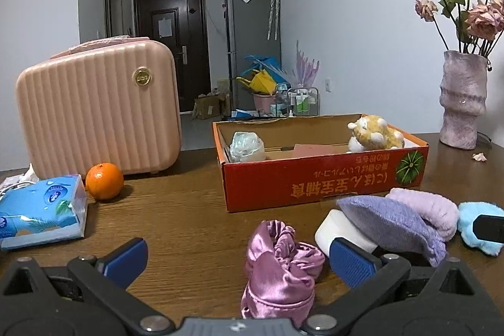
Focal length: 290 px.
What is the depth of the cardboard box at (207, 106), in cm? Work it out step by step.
Physical span ≈ 38.2 cm
Edges: (194, 108), (219, 106)
Apparent span = √((219 - 194)² + (108 - 106)²) = 25 px
Depth = focal length × physical span / apparent span = 290 × 38.2 / 25 = 443.1 cm
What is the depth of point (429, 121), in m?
0.926
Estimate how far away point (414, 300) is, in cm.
6.0
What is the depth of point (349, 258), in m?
0.116
